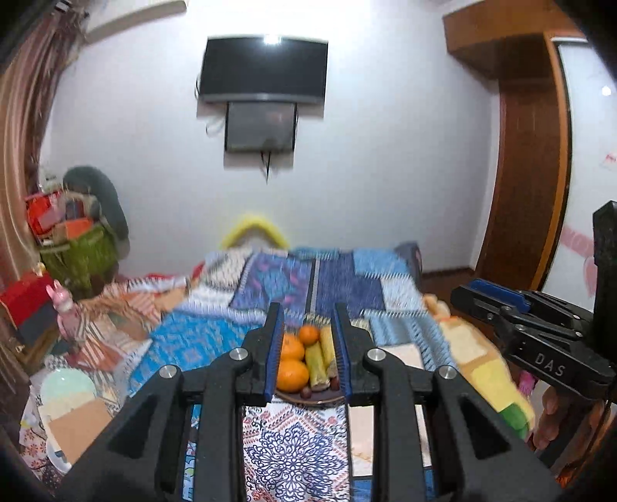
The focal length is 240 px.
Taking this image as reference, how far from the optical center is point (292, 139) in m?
1.240

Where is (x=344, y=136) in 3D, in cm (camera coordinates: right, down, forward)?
(22.0, -70.8, 136.0)

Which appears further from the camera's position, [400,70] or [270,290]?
[400,70]

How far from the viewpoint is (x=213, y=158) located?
1.243 meters

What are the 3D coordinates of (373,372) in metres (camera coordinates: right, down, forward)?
(0.022, 0.042, 0.071)

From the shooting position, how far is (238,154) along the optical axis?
4.171 ft

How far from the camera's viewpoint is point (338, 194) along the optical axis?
1.503 m

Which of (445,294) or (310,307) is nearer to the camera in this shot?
(310,307)

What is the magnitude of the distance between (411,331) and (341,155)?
3.893ft

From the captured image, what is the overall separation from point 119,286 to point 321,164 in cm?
128.8

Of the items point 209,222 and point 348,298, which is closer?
point 348,298

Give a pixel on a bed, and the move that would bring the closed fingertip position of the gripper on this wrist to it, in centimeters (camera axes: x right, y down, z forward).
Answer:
(339, 278), offset (9.4, 5.5, 58.9)

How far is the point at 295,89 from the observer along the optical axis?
1.131m

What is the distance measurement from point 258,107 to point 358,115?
0.634 metres

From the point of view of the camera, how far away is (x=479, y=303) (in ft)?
0.446

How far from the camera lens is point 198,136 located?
1.171m

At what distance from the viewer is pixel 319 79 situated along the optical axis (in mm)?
1136

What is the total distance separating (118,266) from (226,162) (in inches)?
43.01
